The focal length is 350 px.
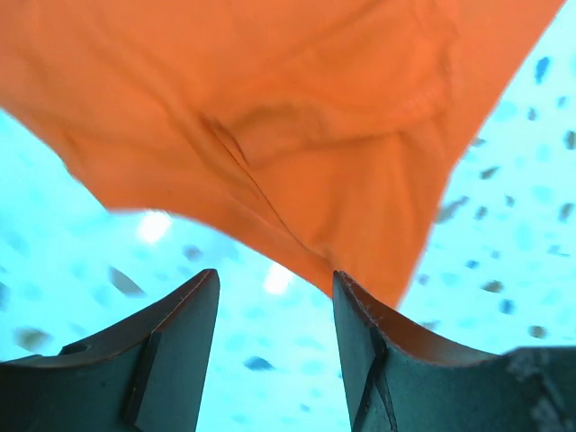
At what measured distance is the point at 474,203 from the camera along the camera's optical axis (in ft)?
0.868

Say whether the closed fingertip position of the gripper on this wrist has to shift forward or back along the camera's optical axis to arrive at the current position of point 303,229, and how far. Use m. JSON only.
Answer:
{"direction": "forward", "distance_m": 0.096}

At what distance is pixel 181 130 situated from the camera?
0.216 metres

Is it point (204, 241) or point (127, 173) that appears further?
point (204, 241)

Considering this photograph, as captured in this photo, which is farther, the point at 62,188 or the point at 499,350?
the point at 499,350

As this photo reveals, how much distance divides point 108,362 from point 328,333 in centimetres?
23.2

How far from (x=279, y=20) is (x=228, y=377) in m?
0.253

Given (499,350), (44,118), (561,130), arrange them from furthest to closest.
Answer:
(499,350) > (561,130) > (44,118)

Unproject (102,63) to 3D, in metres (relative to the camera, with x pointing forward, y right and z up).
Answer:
(0.199, -0.110, 0.089)

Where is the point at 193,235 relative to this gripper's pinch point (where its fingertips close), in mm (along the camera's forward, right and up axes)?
(87, -59, 13)

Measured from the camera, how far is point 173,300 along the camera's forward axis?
0.106m

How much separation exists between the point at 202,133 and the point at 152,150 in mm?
32

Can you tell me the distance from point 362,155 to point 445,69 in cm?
8.0

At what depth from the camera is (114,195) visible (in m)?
0.215

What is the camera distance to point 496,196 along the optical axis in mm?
266

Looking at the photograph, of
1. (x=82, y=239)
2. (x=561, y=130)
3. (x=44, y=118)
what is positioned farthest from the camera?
(x=561, y=130)

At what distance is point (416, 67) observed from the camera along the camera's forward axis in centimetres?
22.9

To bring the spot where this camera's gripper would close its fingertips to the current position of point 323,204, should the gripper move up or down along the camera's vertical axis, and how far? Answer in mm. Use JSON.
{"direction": "up", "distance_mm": 34}

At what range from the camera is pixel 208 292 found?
0.129m

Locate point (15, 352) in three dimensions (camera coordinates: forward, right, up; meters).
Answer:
(0.237, -0.190, -0.091)

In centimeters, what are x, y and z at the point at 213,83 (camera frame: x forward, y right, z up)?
(21.2, -4.9, 8.2)

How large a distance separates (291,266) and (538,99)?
215mm

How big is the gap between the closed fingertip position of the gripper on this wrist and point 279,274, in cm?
10.6

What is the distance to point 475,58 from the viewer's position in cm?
23.4

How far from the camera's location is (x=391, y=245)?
0.255 meters

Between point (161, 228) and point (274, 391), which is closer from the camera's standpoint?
point (161, 228)

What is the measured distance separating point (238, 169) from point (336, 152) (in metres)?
0.066
